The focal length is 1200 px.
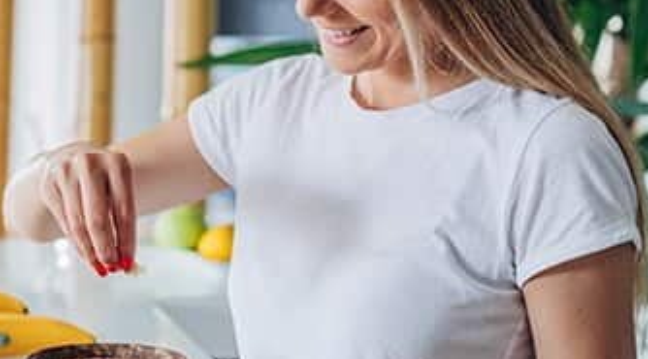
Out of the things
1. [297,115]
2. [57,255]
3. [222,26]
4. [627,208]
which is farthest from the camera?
[222,26]

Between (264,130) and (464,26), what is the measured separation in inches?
13.1

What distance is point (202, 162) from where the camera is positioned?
5.11 ft

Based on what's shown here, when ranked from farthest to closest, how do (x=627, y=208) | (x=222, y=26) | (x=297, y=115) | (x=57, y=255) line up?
(x=222, y=26), (x=57, y=255), (x=297, y=115), (x=627, y=208)

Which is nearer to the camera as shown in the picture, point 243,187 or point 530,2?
point 530,2

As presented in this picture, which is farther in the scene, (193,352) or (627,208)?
(193,352)

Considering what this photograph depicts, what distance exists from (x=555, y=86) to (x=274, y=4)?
14.0 ft

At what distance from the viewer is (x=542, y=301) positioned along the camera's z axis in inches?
45.6

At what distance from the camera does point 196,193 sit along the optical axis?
1.59m

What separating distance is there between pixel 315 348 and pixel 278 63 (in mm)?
410

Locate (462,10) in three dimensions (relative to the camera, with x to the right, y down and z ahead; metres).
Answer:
(0.14, -0.17, 1.22)

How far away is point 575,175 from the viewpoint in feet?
3.85

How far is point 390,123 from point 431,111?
0.17 ft

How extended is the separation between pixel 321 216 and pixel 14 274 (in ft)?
3.08

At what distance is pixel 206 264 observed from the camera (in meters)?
2.49

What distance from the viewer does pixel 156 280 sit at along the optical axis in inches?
88.4

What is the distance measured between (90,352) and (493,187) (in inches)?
17.4

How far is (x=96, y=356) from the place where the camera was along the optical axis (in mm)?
1198

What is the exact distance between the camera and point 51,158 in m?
1.40

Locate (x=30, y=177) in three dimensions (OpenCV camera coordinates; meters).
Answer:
(-0.38, 0.00, 1.53)

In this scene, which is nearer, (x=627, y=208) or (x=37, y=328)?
(x=627, y=208)

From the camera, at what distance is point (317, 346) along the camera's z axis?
1.31m

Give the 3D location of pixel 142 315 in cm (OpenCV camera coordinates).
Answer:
(-28, 21, 184)
